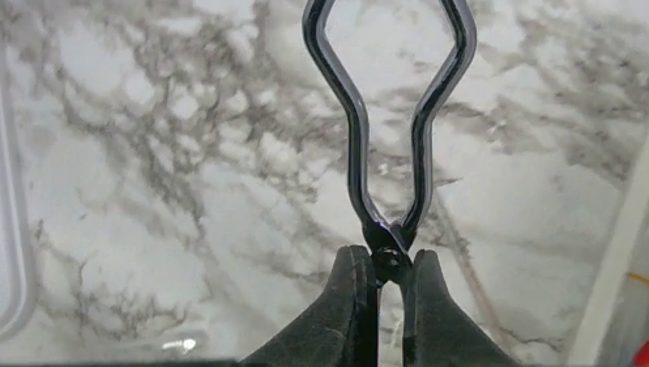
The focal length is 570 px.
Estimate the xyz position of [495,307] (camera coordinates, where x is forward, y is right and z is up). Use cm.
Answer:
(38.2, 12.0, -8.7)

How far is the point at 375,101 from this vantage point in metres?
0.439

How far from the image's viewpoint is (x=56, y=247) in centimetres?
48.1

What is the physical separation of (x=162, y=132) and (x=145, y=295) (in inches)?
5.06

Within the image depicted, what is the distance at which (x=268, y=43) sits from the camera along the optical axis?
0.474m

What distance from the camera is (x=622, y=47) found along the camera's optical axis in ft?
1.305

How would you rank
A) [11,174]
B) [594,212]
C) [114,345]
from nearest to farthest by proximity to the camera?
[594,212] < [114,345] < [11,174]

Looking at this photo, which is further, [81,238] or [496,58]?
[81,238]

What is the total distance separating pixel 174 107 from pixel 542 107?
0.291m

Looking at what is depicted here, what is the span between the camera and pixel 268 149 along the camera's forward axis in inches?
17.84

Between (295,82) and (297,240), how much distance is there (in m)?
0.126

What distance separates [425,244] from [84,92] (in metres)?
0.312

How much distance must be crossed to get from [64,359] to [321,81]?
0.938 ft

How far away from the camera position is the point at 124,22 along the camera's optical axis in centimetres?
51.4

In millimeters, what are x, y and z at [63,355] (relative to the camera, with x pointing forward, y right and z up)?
(459, -193, -130)

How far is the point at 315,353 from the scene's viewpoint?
0.081 meters

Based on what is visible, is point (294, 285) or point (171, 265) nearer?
point (294, 285)

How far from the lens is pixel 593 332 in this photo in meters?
0.233

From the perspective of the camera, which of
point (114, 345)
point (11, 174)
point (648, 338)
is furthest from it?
point (11, 174)

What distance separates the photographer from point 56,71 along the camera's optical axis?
519mm

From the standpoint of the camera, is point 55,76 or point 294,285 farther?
point 55,76

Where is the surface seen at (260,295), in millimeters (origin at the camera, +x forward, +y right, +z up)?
(429, -45, -83)

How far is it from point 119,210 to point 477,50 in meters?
0.306
